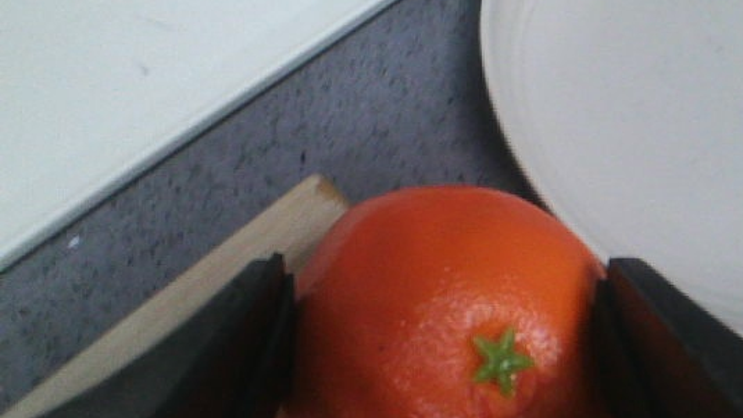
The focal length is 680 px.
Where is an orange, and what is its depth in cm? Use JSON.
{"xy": [446, 393], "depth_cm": 10.2}
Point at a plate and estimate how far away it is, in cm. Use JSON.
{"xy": [686, 0], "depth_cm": 27.5}
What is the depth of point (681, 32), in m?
0.27
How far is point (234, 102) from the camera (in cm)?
21.2
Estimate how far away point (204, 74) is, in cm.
22.4
